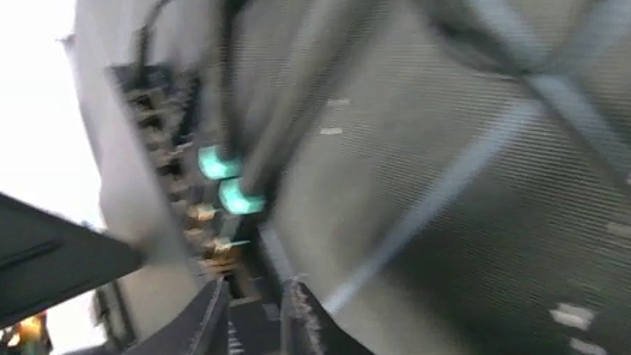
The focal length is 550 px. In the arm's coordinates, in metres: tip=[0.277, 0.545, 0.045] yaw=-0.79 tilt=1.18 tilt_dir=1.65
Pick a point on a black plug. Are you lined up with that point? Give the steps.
Black plug: at (258, 317)
Going straight down, the gripper lands at: (336, 276)
Offset right in the picture: about -0.030 m
Offset up in the picture: about -0.021 m
Picture right, in the arm's axes = (cos(yaw), sin(yaw)) = (cos(-0.79), sin(-0.79)) = (0.704, -0.710)
Picture up, in the arm's axes = (-sin(yaw), cos(yaw)) = (0.710, 0.704)
Move = offset right * picture right + offset up * picture up = -0.030 * (0.704, -0.710) + (-0.021) * (0.710, 0.704) = (-0.036, 0.007) m
Goal = tip + move = (0.277, 0.545) + (-0.036, 0.007) = (0.241, 0.552) m
Distance to move = sqrt((-0.036)^2 + 0.007^2) = 0.037 m
Lined up (within 0.02 m)? 0.037 >= 0.02, so no
